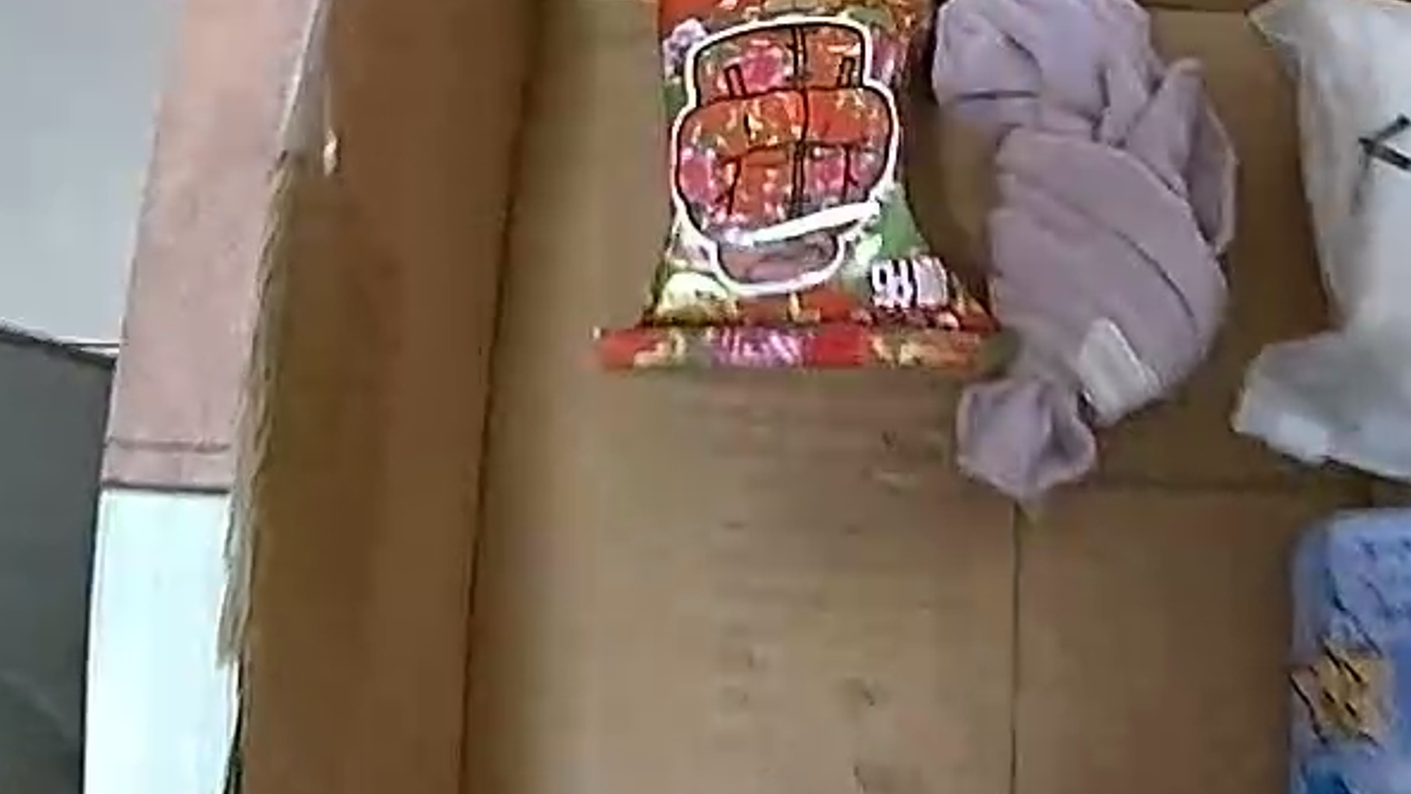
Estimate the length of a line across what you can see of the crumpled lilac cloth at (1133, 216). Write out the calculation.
Actual span ≈ 5.6 cm
Edge pixels: (981, 229), (1235, 209)
Span in the image = √((1235 − 981)² + (229 − 209)²) = 255 px
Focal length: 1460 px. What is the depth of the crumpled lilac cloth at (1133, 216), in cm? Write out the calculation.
Depth = focal length × actual span ÷ span in the image = 1460 × 5.6 ÷ 255 = 32.1 cm
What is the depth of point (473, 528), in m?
0.312
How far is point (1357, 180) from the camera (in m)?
0.287
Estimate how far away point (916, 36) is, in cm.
30.4
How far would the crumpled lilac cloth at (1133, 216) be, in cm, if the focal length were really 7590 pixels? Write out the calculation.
Depth = focal length × actual span ÷ span in the image = 7590 × 5.6 ÷ 255 = 166.7 cm
